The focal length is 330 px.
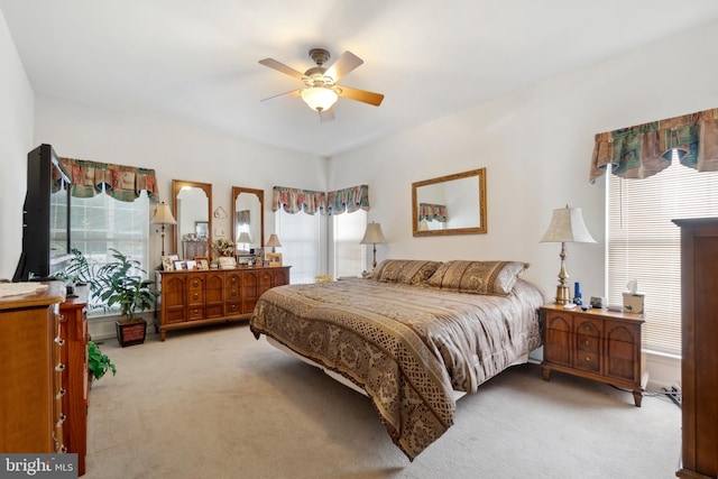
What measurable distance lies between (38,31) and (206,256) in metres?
2.82

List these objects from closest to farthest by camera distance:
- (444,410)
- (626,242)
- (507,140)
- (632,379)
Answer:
(444,410) < (632,379) < (626,242) < (507,140)

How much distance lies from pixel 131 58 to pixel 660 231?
455 cm

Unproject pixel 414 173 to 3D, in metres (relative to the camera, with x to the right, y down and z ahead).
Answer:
(0.75, -0.90, 4.46)

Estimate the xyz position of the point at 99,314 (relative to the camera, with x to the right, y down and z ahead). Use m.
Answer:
(-3.14, 0.91, 3.97)

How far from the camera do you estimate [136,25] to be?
2.35 m

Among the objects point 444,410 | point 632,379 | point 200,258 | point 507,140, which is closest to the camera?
point 444,410

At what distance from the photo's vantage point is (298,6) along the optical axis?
215cm

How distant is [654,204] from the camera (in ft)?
8.63

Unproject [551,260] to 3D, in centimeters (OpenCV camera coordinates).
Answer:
(184, 20, 315)

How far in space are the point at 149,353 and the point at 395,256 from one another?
3149 mm

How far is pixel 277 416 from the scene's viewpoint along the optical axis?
2.22 meters

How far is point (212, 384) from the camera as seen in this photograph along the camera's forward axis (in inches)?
107

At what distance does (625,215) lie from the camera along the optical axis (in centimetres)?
277

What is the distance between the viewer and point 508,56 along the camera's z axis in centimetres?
276

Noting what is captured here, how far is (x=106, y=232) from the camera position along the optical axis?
4.04 metres

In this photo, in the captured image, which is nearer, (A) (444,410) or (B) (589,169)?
(A) (444,410)

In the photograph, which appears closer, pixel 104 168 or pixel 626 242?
pixel 626 242

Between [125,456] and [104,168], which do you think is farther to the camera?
[104,168]

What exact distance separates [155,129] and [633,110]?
517cm

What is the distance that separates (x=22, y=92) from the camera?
2975mm

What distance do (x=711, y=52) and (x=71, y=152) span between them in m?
6.00

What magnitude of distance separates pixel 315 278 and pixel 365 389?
11.0 feet
